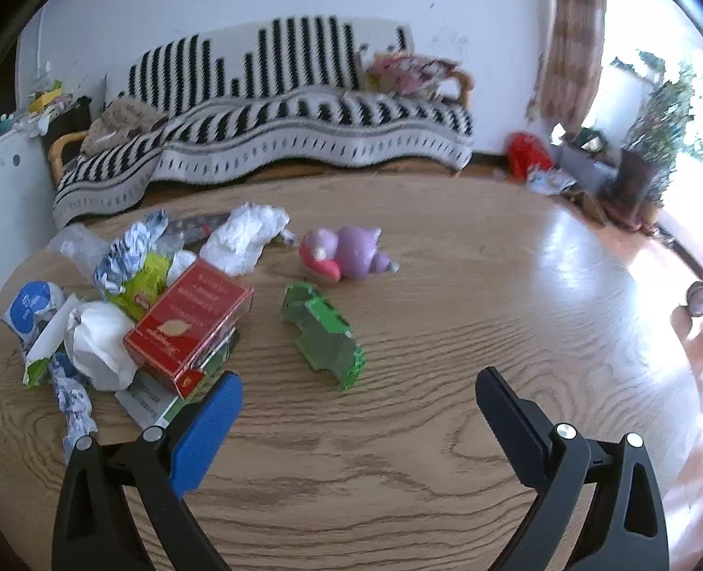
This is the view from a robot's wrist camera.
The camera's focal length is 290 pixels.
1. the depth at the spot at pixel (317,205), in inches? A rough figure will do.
approx. 13 in
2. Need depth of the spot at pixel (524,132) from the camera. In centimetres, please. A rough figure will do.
approx. 168 cm
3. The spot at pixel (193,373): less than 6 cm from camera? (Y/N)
N
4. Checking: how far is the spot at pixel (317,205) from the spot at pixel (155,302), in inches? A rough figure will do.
approx. 9 in
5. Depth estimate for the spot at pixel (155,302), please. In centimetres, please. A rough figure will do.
approx. 16 cm
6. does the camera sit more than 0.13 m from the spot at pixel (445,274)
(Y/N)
Y
